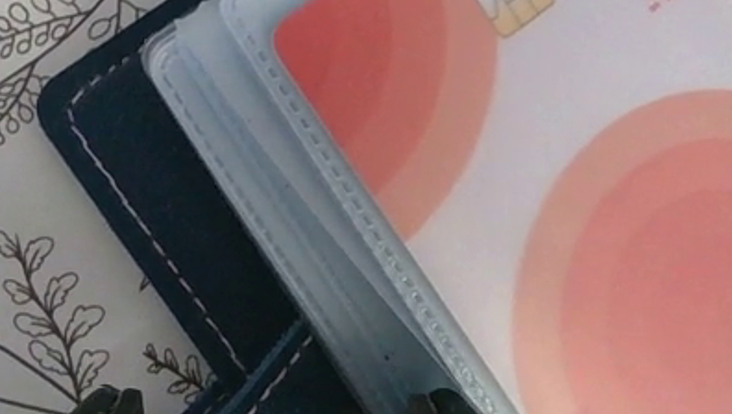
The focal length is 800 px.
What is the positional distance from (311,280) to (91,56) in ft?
0.131

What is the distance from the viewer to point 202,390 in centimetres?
10.4

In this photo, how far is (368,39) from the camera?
87 mm

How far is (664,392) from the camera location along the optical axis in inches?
3.91

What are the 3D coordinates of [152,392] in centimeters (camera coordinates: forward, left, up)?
(10.2, 2.8, -2.4)

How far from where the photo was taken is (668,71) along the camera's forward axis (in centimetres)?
9.9

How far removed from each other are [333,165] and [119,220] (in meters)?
0.031

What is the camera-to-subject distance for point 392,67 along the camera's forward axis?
0.289 feet

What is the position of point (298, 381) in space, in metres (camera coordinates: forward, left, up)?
(0.098, 0.008, -0.021)

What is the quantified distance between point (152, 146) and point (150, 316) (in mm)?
22

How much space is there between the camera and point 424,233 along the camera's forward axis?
0.295 feet

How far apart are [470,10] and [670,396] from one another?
50 millimetres

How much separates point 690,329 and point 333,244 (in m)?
0.044

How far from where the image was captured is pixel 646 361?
9.8 centimetres

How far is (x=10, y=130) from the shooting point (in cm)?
9.6

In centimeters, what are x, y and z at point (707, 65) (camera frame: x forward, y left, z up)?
(10.1, -4.1, 1.7)

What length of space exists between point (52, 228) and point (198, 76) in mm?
29

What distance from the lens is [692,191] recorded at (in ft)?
0.329
